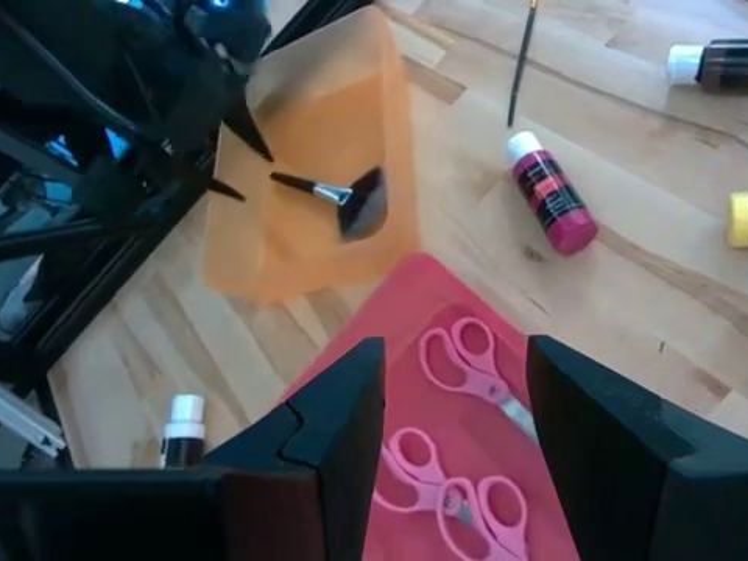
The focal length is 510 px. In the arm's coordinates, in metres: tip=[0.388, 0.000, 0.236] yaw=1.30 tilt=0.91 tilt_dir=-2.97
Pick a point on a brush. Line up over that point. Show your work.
Brush: at (338, 197)
Going straight down, the gripper lands at: (632, 460)
Gap right in the image ≈ -0.220 m
Gap up in the image ≈ 0.246 m
Image right, in the arm's axes = (cos(yaw), sin(yaw)) = (cos(1.30), sin(1.30)) = (0.267, 0.964)
Image up, in the arm's axes = (-sin(yaw), cos(yaw)) = (-0.964, 0.267)
Move = gap right · image right + gap up · image up = -0.220 · (0.267, 0.964) + 0.246 · (-0.964, 0.267) = (-0.296, -0.146) m
Goal = tip + move = (0.388, 0.000) + (-0.296, -0.146) = (0.092, -0.146) m
Distance to move = √((-0.296)² + (-0.146)²) = 0.330 m
Lined up to begin with (within 0.02 m)? 0.330 ≥ 0.02, so no
